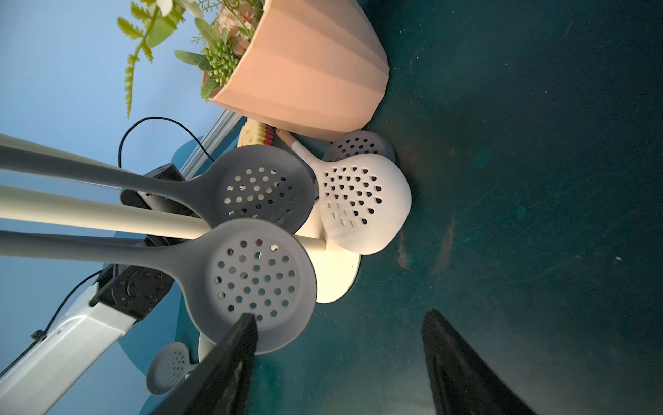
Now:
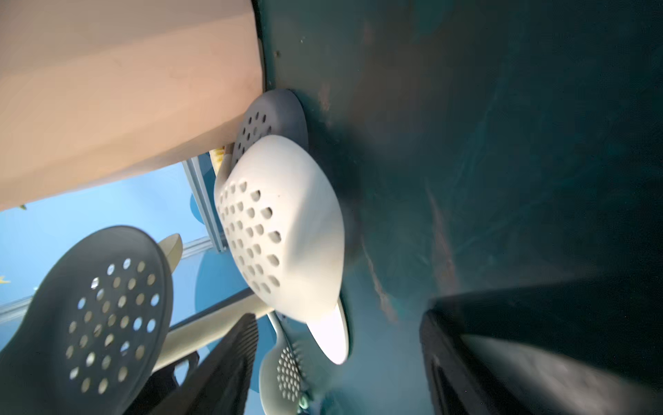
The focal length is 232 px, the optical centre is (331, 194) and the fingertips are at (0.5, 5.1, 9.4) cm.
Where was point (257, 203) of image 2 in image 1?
[372, 182]
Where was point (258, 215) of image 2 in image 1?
[371, 187]
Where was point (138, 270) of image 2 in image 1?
[281, 178]
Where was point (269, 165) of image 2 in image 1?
[383, 168]
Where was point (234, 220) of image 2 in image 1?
[346, 184]
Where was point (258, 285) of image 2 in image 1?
[347, 221]
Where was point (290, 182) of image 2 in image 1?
[395, 185]
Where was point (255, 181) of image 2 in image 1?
[374, 172]
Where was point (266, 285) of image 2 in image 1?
[354, 222]
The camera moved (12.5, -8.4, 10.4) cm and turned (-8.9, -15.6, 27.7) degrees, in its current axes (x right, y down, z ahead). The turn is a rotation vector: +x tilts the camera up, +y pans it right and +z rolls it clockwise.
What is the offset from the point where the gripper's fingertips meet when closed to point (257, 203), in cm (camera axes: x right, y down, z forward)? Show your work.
In image 1: (372, 182)
Lens distortion: small
With the camera's turn undone = (372, 182) rotated by (8.9, 15.6, -27.7) degrees = (421, 108)
Disparity in x = 421 - 257 = 164 px
Pixels from centre = 421 - 331 = 90 px
Depth = (focal length * move right - pixels from centre * move ahead) / disparity = (232 * 12.5 - 90 * 10.4) / 164 = (2900 - 936) / 164 = 1964 / 164 = 12.0 cm
Right of the camera = (x - centre x) * depth / focal length = (257 - 331) * 12.0 / 232 = -3.8 cm
Down from the camera = (y - centre y) * depth / focal length = (203 - 194) * 12.0 / 232 = 0.5 cm
From the fingertips = (right, down, depth) - fingertips = (-3.8, 0.5, 12.0) - (0.5, 5.1, 9.4) = (-4.3, -4.6, 2.6) cm
Between the fingers? no
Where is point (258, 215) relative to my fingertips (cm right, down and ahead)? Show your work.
In image 1: (371, 187)
Lens distortion: small
With the camera's turn undone = (371, 187) rotated by (8.9, 15.6, -27.7) degrees = (422, 113)
Disparity in x = 422 - 258 = 164 px
Pixels from centre = 422 - 331 = 91 px
Depth = (focal length * move right - pixels from centre * move ahead) / disparity = (232 * 12.5 - 91 * 10.4) / 164 = (2900 - 946.4) / 164 = 1953.6 / 164 = 11.9 cm
Right of the camera = (x - centre x) * depth / focal length = (258 - 331) * 11.9 / 232 = -3.7 cm
Down from the camera = (y - centre y) * depth / focal length = (215 - 194) * 11.9 / 232 = 1.1 cm
From the fingertips = (right, down, depth) - fingertips = (-3.7, 1.1, 11.9) - (0.5, 5.1, 9.4) = (-4.2, -4.0, 2.5) cm
Between the fingers? no
